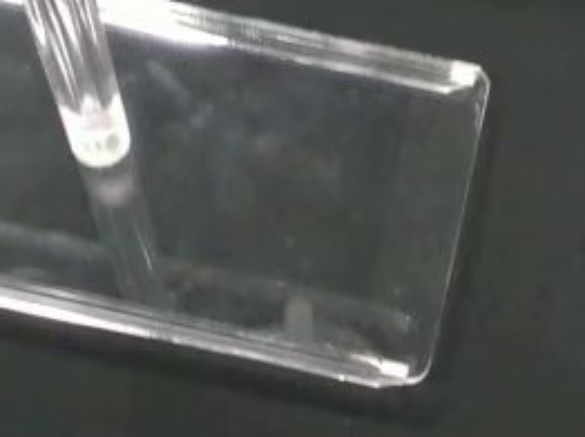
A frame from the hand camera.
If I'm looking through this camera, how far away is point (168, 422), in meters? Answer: Around 0.34 m.
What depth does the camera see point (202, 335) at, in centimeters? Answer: Point (202, 335) sits about 35 cm away.
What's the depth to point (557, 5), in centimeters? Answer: Maybe 40 cm.
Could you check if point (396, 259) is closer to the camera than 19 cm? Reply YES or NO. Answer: NO.
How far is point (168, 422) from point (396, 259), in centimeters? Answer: It's about 7 cm.
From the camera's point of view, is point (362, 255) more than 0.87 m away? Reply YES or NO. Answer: NO.
